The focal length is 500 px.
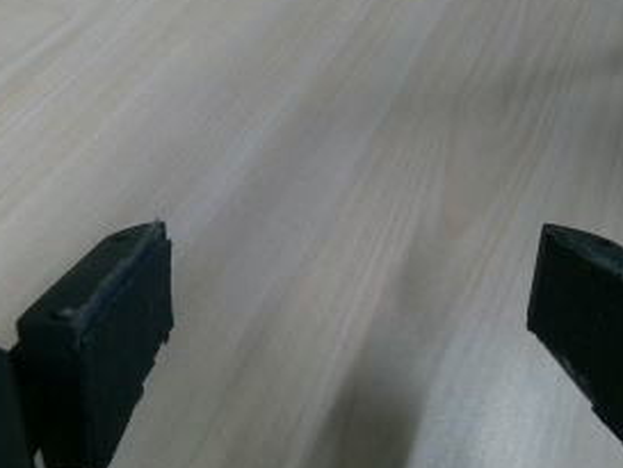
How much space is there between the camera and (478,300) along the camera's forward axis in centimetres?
14.8

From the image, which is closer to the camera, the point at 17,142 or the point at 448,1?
the point at 17,142

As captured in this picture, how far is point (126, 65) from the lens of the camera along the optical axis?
0.578ft

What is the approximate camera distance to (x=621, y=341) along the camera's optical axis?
7.6 centimetres

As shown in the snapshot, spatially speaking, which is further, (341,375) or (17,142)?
(17,142)

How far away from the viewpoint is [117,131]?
6.37 inches

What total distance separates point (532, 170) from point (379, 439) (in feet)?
0.354

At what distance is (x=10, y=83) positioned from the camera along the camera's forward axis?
16.7 centimetres

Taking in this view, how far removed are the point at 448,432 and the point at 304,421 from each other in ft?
0.123

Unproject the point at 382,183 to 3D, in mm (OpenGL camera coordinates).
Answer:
(23, 17, -164)

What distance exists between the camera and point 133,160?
0.516ft

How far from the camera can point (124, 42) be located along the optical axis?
182 mm

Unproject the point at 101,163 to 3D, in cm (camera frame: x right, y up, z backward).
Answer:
(-6.6, 2.2, -15.5)

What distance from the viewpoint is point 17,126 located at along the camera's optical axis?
15.8 centimetres

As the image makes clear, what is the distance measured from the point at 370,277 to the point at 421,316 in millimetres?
18

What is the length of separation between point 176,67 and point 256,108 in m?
0.035

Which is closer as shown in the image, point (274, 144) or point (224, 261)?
point (224, 261)

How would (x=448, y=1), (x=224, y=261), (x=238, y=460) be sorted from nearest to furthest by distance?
1. (x=238, y=460)
2. (x=224, y=261)
3. (x=448, y=1)

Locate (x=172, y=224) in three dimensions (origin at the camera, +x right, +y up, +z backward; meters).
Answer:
(-0.042, 0.003, -0.148)

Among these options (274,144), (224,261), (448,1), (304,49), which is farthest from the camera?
(448,1)

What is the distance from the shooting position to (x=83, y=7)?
0.189 m

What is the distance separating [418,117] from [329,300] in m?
0.080

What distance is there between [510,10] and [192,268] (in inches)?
7.17
